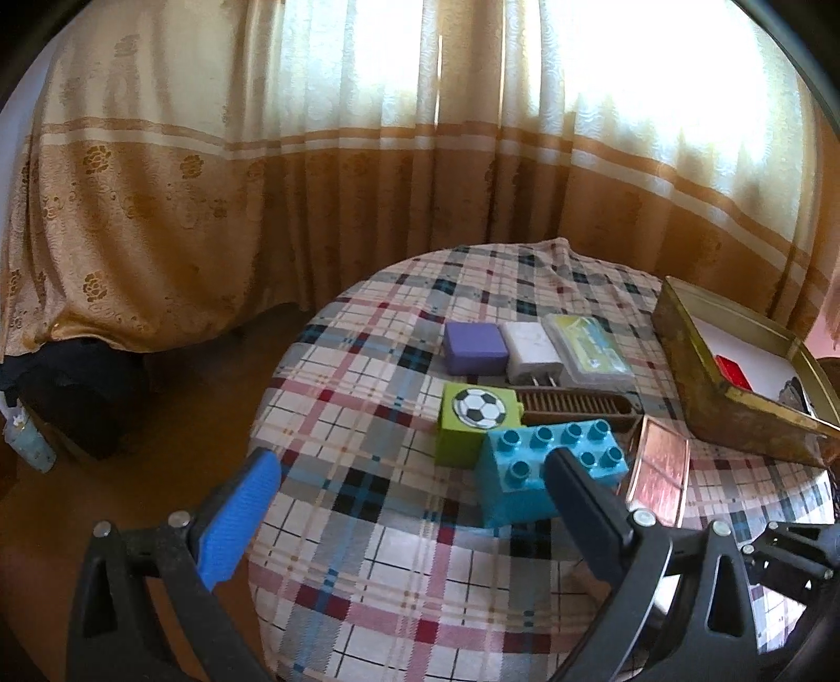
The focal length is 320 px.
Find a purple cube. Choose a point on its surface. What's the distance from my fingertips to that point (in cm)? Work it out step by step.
Where the fingertips would meet: at (410, 443), depth ≈ 13.1 cm
Purple cube: at (473, 347), depth ≈ 20.9 cm
Forward = object depth - fingertip depth = 20.9 - 13.1 = 7.8 cm
Right of the fingertips ≈ 4.2 cm
Down from the fingertips ≈ -4.3 cm
Distance = √(forward² + right² + down²) = √(7.8² + 4.2² + (-4.3)²) = 9.8 cm
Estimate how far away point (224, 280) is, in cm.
92.1
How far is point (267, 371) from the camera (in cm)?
107.8
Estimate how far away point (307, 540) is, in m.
0.115
